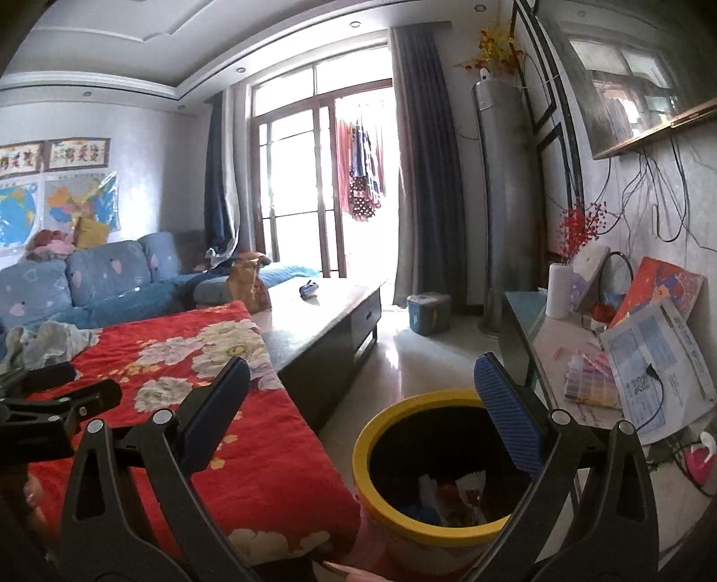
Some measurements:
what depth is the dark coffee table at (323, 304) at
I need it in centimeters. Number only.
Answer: 132.1
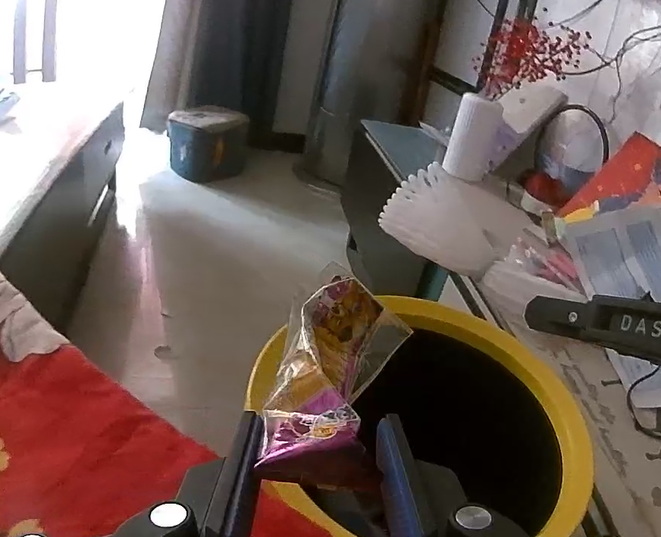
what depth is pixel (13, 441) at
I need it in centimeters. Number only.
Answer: 16.8
